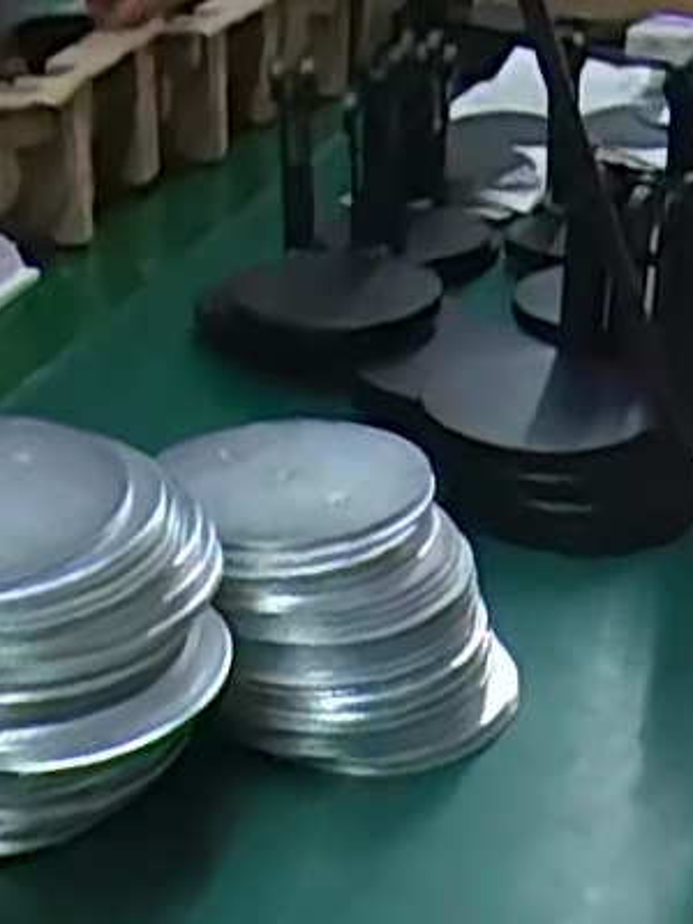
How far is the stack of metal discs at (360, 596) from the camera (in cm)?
49.6
